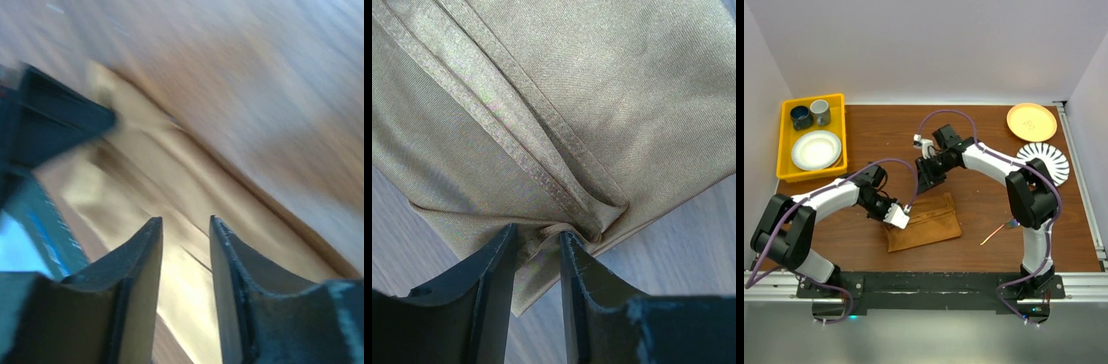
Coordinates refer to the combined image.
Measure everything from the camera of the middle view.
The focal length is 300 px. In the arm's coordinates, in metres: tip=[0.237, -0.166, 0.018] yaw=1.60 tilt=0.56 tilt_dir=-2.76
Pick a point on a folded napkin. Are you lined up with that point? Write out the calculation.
Folded napkin: at (610, 114)
Spot straight below the gripper: (538, 233)
Offset right in the picture ≈ 0.032 m
Offset up in the picture ≈ 0.059 m
Picture right, in the arm's axes = (cos(yaw), sin(yaw)) = (cos(1.60), sin(1.60)) = (-0.029, 1.000)
Picture up, in the arm's axes = (-sin(yaw), cos(yaw)) = (-1.000, -0.029)
Move = offset right × picture right + offset up × picture up = 0.032 × (-0.029, 1.000) + 0.059 × (-1.000, -0.029) = (-0.060, 0.030) m
Goal = tip + move = (0.237, -0.166) + (-0.060, 0.030) = (0.177, -0.136) m
Distance to move = √((-0.060)² + 0.030²) = 0.067 m
Lined up (within 0.02 m)? 0.067 ≥ 0.02, so no
